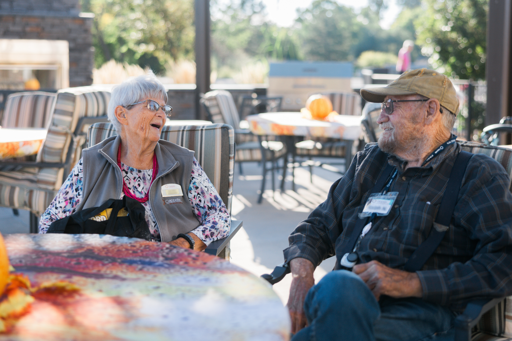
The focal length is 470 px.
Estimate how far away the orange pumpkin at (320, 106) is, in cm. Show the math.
Edge pixels: (305, 106), (332, 106)
True size ≈ 27.5 cm
Size in the image = 332 - 305 = 27 px
Depth = focal length · true size / size in the image = 470 · 27.5 / 27 = 478.7 cm
